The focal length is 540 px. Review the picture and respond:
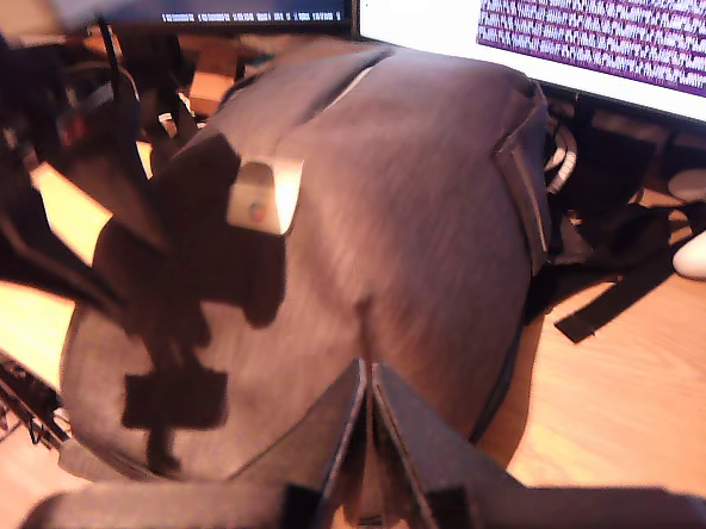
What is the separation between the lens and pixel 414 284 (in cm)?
33.0

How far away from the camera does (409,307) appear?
322mm

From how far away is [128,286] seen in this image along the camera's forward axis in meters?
0.330

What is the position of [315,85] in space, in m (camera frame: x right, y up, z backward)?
(-0.031, 0.147, -0.441)

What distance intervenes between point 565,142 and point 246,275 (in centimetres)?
47.3

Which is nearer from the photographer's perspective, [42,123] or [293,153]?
[42,123]

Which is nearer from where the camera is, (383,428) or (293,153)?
(383,428)

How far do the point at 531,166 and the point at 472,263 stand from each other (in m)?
0.128

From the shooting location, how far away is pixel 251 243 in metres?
0.337

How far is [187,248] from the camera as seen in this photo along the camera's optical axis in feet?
1.114

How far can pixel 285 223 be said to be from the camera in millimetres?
340

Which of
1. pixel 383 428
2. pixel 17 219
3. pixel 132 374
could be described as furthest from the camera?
pixel 132 374

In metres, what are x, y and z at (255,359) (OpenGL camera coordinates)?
(-0.056, -0.054, -0.311)

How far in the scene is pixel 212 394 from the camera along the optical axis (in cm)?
30.7

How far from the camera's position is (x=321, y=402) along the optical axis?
10.5 cm

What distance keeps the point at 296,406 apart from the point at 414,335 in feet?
0.261

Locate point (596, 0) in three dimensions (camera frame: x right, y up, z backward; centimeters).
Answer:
(22.5, 24.4, -49.6)

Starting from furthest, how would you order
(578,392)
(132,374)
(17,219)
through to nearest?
(578,392), (132,374), (17,219)

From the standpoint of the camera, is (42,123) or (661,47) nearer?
(42,123)

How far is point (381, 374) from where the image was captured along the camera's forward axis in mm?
119

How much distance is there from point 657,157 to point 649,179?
0.039 metres

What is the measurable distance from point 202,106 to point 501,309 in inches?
20.75

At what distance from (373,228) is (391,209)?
2.1cm
